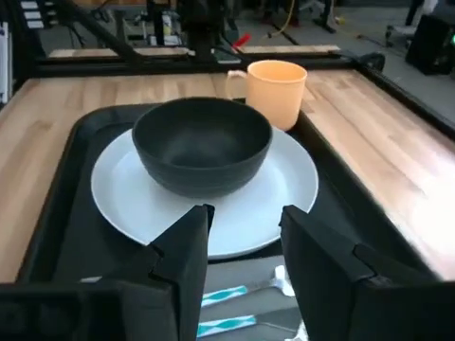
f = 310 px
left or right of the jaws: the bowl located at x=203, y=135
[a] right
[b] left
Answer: b
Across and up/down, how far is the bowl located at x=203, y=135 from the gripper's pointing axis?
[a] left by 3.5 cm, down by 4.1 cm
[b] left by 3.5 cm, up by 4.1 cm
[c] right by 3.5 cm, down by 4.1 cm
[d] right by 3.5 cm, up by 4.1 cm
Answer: a
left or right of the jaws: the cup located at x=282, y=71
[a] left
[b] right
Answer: b
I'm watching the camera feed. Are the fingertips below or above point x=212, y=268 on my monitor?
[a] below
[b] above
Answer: b
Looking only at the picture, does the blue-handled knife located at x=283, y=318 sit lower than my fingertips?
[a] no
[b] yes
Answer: b
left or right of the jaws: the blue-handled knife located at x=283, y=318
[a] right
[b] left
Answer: a
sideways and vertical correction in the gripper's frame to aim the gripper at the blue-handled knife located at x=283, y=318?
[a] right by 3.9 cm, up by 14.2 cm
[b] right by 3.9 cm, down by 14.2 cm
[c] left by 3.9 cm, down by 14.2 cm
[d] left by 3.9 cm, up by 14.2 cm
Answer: b
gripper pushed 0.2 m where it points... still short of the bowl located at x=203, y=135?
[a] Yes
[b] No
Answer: a
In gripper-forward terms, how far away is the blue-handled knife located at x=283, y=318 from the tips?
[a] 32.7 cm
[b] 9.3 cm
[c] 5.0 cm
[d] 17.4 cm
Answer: b
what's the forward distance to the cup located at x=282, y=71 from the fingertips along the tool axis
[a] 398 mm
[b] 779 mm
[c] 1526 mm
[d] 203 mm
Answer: a
